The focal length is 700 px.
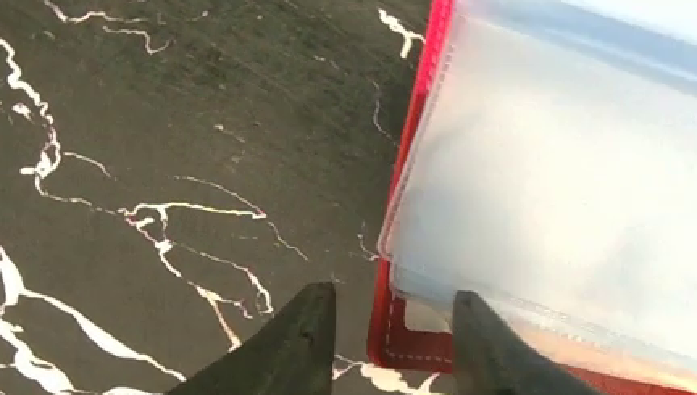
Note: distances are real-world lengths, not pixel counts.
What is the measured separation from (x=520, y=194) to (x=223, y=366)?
0.226 ft

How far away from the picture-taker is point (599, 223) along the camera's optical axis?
0.446 feet

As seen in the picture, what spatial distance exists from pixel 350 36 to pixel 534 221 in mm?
65

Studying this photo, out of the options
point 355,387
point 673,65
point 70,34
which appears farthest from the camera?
point 355,387

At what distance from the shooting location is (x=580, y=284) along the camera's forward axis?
0.448 feet

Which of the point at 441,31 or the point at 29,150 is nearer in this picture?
the point at 441,31

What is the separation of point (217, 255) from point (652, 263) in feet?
0.39

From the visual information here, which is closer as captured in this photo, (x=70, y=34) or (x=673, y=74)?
(x=673, y=74)

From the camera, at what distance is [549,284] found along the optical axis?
13.7 cm

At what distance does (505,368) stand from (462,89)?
64 millimetres

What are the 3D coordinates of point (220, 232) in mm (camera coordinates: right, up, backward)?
(-35, -10, -197)

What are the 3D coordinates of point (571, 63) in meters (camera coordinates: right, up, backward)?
(0.045, 0.027, -0.136)

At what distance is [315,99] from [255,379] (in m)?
0.10

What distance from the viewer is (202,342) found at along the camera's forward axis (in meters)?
0.21

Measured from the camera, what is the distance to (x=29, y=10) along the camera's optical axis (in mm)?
181

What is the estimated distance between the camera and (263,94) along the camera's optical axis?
0.18 m

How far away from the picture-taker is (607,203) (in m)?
0.14

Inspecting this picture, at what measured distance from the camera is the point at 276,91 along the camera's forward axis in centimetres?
17.8

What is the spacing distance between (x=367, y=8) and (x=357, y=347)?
0.10 meters

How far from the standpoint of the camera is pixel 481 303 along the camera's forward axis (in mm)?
127

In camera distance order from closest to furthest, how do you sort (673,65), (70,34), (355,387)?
(673,65) < (70,34) < (355,387)

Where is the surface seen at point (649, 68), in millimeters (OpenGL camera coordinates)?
(60, 26, -135)

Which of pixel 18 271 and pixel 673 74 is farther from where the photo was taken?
pixel 18 271
